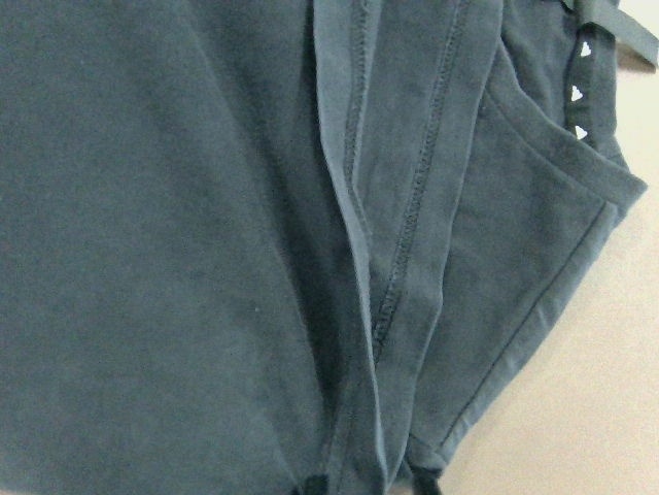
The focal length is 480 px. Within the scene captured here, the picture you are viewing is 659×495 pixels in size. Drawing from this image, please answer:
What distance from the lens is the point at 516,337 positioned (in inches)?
7.45

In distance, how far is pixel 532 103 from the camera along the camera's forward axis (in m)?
0.209

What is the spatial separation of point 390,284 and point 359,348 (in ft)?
0.092

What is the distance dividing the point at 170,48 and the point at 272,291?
9.5cm

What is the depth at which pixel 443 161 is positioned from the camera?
198 millimetres

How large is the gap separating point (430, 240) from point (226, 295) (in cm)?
8.3

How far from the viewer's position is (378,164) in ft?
0.635

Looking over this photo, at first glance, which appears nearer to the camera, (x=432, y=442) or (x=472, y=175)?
(x=432, y=442)

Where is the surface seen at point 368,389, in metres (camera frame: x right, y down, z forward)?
(0.013, 0.050, 0.167)

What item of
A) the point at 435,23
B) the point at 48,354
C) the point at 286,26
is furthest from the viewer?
the point at 435,23

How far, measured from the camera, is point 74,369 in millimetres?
159

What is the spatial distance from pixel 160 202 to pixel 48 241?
0.038 metres

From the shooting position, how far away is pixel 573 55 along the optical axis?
0.220m

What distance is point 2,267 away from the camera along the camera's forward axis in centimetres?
15.7

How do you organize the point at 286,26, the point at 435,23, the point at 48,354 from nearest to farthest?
the point at 48,354 → the point at 286,26 → the point at 435,23

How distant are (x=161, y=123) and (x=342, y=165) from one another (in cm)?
6.8

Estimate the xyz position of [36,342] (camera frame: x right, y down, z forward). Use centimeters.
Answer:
(-9.7, 3.2, 15.7)

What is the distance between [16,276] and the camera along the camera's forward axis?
15.8 cm

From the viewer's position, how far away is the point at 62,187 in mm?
162

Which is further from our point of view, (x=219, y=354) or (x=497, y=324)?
(x=497, y=324)

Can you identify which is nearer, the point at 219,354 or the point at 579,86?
the point at 219,354

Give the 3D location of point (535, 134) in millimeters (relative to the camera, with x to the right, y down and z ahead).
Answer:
(90, -49, 208)

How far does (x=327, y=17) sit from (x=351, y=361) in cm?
13.3
